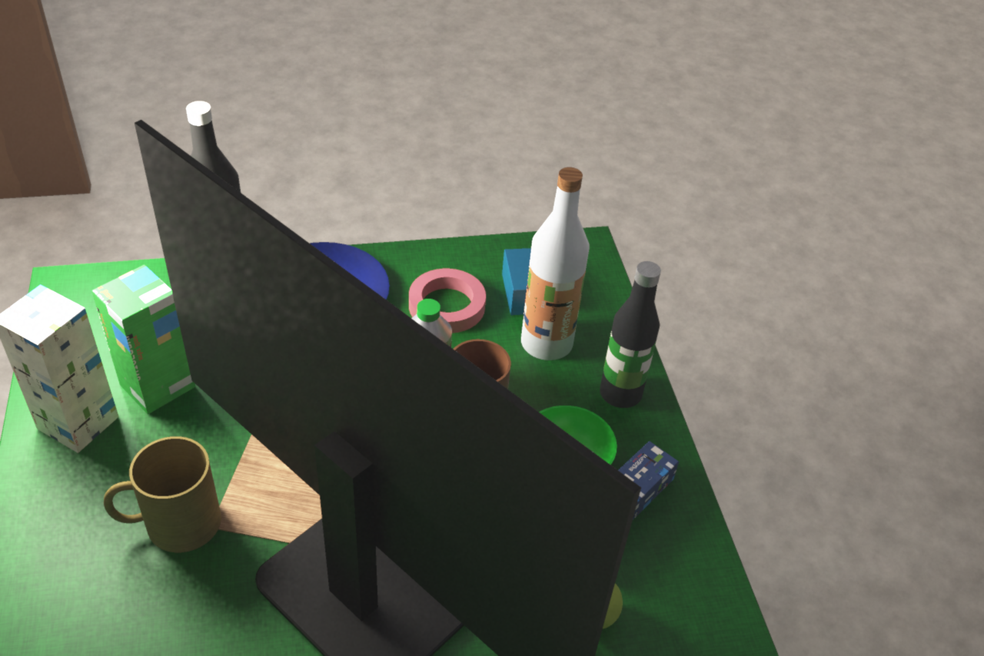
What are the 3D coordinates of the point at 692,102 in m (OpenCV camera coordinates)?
(0.676, -0.762, 3.482)

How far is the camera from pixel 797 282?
2.873m

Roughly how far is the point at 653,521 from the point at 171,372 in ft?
2.132

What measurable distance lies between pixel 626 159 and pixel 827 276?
729 mm

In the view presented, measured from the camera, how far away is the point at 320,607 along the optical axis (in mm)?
1167

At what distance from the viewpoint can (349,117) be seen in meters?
3.300

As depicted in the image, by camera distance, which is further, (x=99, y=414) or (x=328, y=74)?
(x=328, y=74)

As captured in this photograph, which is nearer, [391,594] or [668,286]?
[391,594]

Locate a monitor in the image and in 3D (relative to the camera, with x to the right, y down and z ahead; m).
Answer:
[385,445], at (-0.097, 0.108, 0.943)

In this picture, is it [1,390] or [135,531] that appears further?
[1,390]

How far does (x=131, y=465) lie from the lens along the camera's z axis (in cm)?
116.8

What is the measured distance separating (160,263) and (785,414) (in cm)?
158.7

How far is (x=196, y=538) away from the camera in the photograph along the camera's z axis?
1209 mm

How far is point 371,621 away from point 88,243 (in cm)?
199.3

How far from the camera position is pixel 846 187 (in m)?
3.199

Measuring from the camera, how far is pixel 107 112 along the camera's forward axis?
3243 millimetres

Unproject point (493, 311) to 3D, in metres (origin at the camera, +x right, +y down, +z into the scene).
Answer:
(0.002, -0.025, 1.536)

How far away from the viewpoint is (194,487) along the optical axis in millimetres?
1152
